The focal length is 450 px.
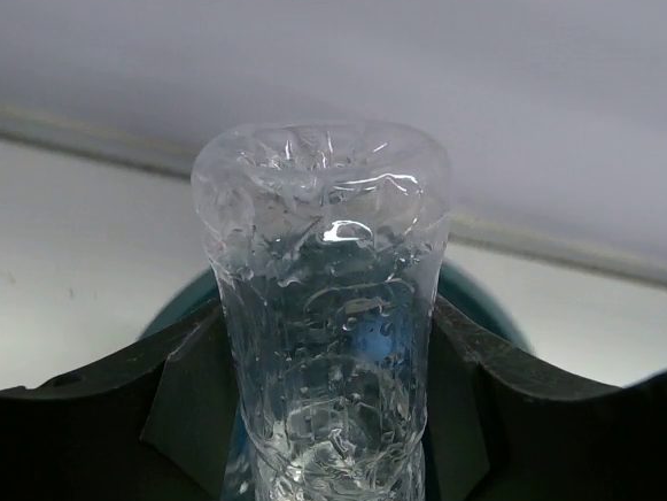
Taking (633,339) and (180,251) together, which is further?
(633,339)

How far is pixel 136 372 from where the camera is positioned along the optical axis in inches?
3.14

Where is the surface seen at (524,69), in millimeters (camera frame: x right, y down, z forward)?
(148, -140, 340)

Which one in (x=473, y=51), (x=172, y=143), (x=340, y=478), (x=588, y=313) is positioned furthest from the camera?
(x=588, y=313)

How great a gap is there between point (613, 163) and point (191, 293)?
42.4 cm

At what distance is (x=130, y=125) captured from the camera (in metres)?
0.474

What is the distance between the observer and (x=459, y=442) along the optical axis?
0.282ft

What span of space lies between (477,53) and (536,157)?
0.154m

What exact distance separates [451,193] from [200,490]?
0.470 meters

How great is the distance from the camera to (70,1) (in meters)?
0.338

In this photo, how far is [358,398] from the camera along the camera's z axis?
0.131 m

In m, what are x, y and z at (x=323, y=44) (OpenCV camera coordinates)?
(-0.008, -0.159, 0.344)

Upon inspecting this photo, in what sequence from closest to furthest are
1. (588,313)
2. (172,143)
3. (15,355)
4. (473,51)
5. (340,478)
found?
(340,478)
(473,51)
(15,355)
(172,143)
(588,313)

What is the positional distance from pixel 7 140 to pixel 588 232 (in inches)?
26.36

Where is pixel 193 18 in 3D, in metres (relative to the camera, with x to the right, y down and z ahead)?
(-0.105, -0.174, 0.337)

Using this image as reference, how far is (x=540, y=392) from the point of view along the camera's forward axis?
63 millimetres

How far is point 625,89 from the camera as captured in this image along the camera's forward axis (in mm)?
346

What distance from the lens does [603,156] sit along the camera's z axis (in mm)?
425

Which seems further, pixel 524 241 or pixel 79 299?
pixel 524 241

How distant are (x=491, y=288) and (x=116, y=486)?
1.721 feet

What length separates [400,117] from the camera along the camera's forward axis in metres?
0.411

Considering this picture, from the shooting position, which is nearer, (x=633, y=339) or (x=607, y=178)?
(x=607, y=178)

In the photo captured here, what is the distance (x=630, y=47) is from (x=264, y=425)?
0.353m
